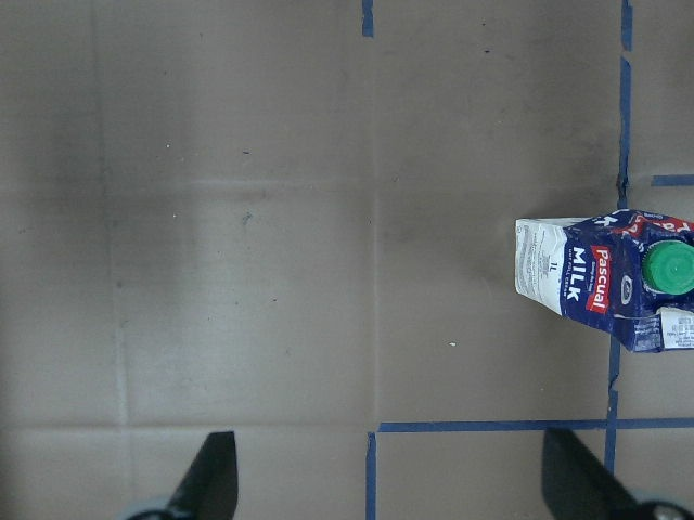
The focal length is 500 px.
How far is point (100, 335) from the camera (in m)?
0.486
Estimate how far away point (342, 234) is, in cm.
47.4
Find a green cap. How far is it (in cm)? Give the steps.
Pixel: (668, 262)
Edge pixels: (668, 241), (668, 293)
Apparent size = 293 - 241 = 52 px
Physical size ≈ 3.0 cm
Depth = focal length * physical size / apparent size = 500 * 3.0 / 52 = 28.8 cm
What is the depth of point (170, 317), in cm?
48.4
